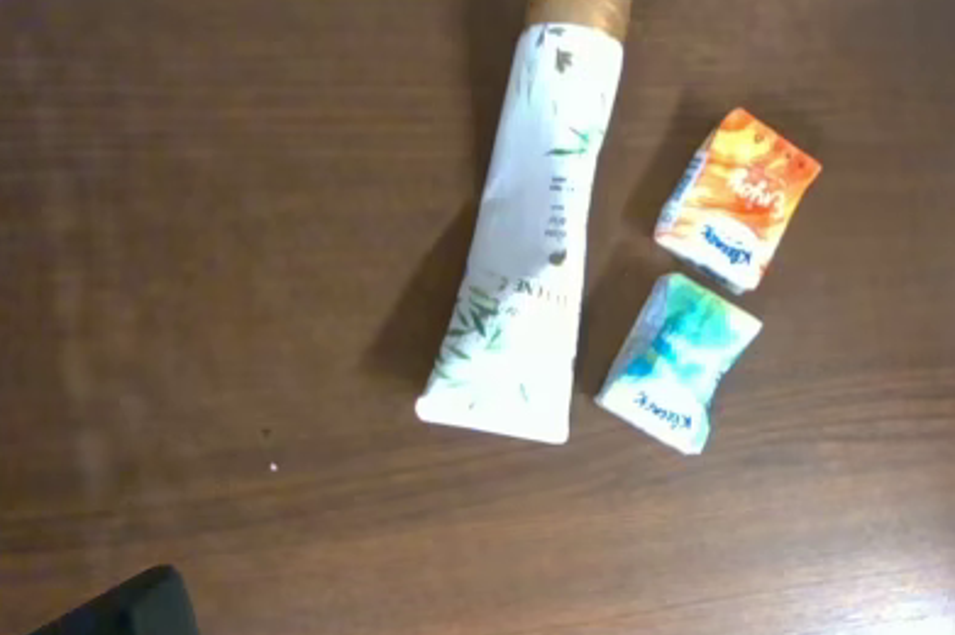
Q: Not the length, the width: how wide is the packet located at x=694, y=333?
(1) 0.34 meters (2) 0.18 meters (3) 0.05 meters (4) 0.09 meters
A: (3) 0.05 meters
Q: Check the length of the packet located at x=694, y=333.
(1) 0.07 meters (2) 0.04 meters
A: (1) 0.07 meters
